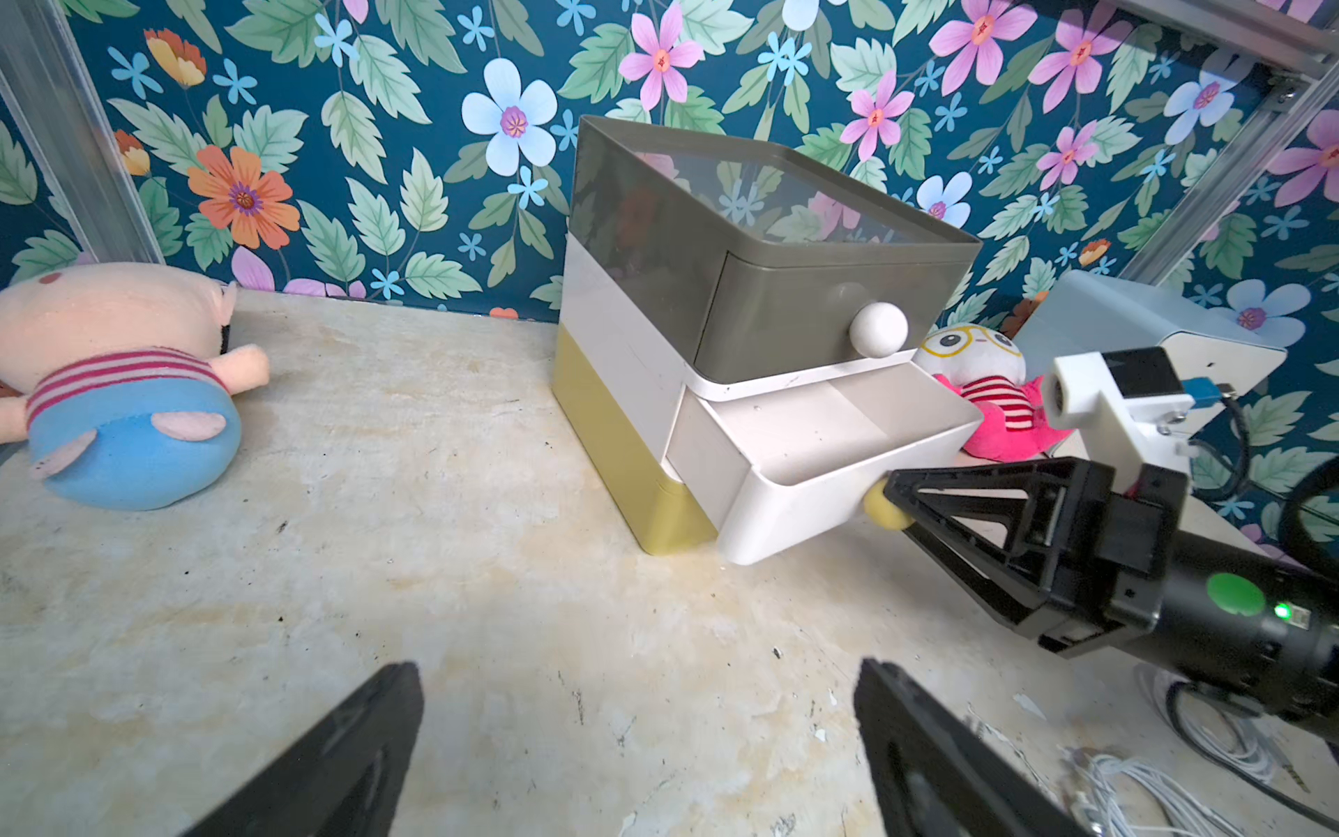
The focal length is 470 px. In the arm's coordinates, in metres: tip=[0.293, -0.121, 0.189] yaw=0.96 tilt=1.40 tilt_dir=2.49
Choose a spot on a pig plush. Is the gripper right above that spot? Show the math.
Pig plush: pixel (123, 391)
Going straight down, the gripper lands: below the image
Gap right in the image ≈ -0.272 m
Gap up in the image ≈ 0.166 m
Image right, in the arm's axes = (cos(yaw), sin(yaw)) = (cos(0.96), sin(0.96)) = (0.574, 0.819)
Image up, in the arm's axes = (-sin(yaw), cos(yaw)) = (-0.819, 0.574)
Move = gap right × image right + gap up × image up = -0.272 × (0.574, 0.819) + 0.166 × (-0.819, 0.574) = (-0.292, -0.127) m
Target = tip + move = (0.293, -0.121) + (-0.292, -0.127) = (0.001, -0.248) m
Distance to move = √((-0.292)² + (-0.127)²) = 0.318 m
Lined up (within 0.02 m)? 0.318 ≥ 0.02, so no
